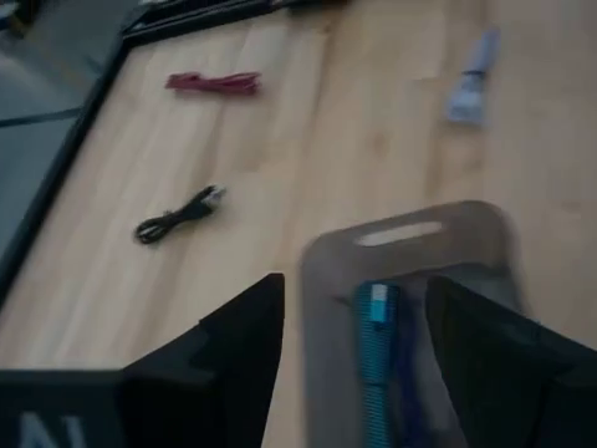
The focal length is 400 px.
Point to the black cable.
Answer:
(179, 218)

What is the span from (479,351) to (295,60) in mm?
502

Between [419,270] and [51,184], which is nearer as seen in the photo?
[419,270]

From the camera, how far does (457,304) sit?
84 mm

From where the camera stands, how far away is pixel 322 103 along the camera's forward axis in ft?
1.514

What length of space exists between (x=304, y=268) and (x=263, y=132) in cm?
19.1

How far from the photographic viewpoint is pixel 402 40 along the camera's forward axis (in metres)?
0.455

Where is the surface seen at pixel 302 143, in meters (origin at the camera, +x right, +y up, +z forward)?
(0.006, 0.088, 0.447)

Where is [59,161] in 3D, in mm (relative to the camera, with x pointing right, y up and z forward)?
(-358, 94, 626)

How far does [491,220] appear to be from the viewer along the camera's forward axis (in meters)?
0.320

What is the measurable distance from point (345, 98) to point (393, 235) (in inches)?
7.28

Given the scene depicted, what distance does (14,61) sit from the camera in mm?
3375

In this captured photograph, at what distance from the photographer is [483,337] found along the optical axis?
7.4cm

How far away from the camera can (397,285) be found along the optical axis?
32.5cm

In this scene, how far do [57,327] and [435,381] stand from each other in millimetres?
411

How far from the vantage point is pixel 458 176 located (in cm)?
35.1

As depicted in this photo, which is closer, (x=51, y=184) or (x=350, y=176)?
(x=350, y=176)

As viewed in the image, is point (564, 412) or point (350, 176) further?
point (350, 176)
